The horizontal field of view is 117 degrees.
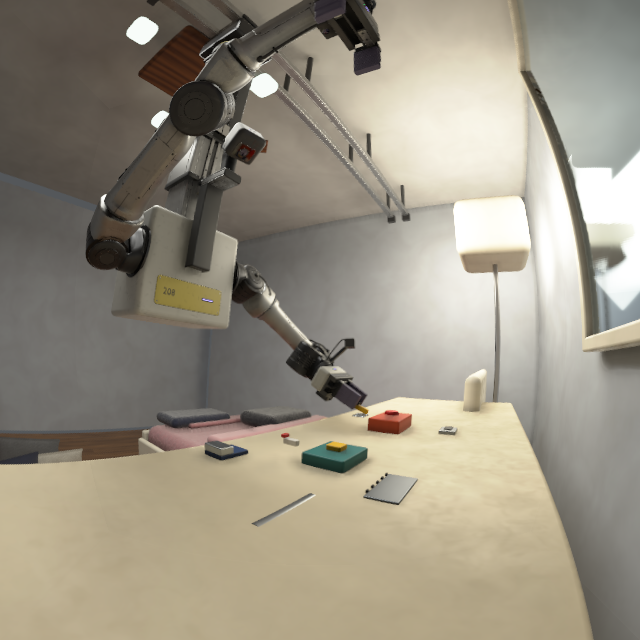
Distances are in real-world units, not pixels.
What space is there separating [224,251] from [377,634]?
882mm

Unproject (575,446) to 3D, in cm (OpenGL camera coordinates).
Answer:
(111.0, -55.0, -95.8)

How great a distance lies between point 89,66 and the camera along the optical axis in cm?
105.8

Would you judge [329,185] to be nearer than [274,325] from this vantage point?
No

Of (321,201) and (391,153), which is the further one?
(321,201)

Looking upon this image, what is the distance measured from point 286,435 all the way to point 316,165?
241.2cm

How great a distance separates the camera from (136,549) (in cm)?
16.4

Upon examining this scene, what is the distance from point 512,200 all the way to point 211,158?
154.6 centimetres

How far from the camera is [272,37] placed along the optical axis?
1.132 ft

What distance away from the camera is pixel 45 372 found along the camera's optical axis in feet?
8.322

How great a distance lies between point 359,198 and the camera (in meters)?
2.895

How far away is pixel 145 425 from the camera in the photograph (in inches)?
144.35

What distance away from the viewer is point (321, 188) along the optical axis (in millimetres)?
2754

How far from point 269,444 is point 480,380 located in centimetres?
77.4

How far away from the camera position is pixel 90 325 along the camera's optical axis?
3.080 m

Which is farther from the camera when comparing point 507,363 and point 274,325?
point 507,363

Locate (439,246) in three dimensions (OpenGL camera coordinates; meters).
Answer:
(1.143, 0.703, -2.785)

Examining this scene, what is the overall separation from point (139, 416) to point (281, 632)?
4.394 m

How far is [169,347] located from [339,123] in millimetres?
3750

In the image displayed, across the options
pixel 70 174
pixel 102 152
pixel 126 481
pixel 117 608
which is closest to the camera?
pixel 117 608

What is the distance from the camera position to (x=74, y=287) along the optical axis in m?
2.890

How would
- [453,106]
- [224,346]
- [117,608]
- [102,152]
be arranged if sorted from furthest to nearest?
[224,346]
[102,152]
[453,106]
[117,608]

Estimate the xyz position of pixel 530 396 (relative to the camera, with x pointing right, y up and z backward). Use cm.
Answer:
(178.2, -64.8, -217.6)
